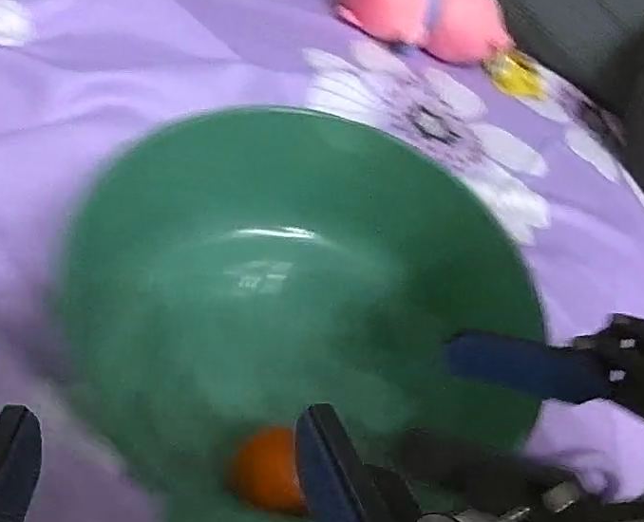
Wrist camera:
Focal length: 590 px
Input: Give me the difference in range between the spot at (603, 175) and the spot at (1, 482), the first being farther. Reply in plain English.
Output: Around 48.2 centimetres, I think.
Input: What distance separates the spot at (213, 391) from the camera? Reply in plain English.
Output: Looks like 25.7 centimetres.
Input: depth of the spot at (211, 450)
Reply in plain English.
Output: 23.6 centimetres.
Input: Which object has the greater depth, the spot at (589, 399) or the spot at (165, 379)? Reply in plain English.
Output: Farther: the spot at (165, 379)
